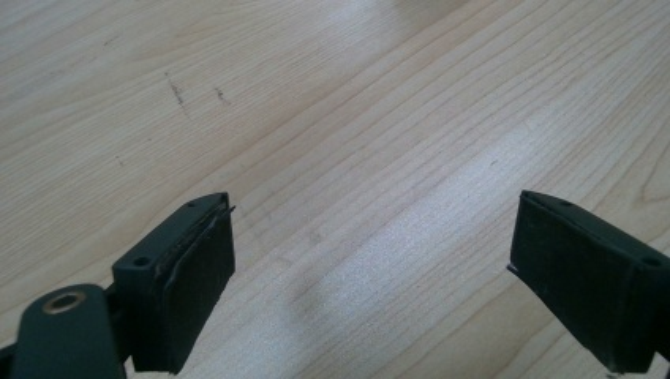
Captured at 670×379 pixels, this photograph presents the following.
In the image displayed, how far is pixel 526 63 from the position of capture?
172mm

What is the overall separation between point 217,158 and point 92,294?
0.387ft

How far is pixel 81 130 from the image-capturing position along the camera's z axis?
0.194 metres

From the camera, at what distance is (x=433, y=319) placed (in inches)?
5.10

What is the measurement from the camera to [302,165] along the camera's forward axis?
0.541 feet

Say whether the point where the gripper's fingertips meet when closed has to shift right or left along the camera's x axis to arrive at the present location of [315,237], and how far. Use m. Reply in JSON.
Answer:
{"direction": "left", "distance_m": 0.018}

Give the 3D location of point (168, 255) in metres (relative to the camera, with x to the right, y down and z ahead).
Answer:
(-0.033, 0.013, 0.067)

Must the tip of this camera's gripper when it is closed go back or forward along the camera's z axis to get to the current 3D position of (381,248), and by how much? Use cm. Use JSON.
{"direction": "forward", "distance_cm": 3.0}

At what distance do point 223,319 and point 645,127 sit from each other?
0.654ft

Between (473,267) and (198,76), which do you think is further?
(198,76)

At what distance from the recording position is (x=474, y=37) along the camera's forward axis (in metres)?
0.183

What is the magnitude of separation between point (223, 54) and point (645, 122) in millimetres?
216

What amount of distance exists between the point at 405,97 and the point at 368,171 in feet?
0.149

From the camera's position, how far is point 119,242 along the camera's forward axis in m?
0.161

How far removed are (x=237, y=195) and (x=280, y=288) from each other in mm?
50

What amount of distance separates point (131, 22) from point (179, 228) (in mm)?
218

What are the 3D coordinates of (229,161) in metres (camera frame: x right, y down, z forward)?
(-0.053, -0.014, 0.171)

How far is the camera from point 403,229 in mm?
145

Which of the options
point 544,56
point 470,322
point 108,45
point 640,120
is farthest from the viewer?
point 108,45

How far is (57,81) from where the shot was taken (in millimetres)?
213

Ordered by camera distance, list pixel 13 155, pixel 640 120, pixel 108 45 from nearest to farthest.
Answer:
pixel 640 120 → pixel 13 155 → pixel 108 45

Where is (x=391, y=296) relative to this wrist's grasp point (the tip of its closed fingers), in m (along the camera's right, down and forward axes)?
(0.012, 0.035, 0.022)

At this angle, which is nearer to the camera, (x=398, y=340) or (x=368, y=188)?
(x=398, y=340)

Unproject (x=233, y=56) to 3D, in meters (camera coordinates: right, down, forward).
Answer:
(-0.061, -0.079, 0.202)

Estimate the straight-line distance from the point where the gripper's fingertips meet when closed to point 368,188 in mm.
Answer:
43

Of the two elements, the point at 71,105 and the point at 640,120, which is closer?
the point at 640,120

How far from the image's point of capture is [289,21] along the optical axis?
0.207 meters
